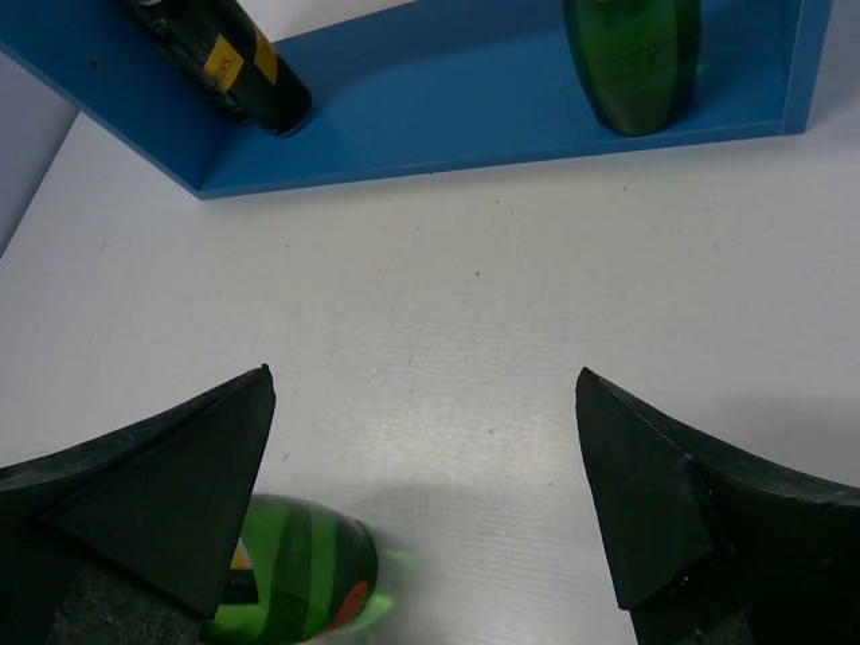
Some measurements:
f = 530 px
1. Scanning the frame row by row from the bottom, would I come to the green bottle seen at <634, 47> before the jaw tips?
no
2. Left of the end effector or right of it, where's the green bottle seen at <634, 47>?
right
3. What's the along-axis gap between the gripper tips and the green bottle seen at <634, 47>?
8.0 inches
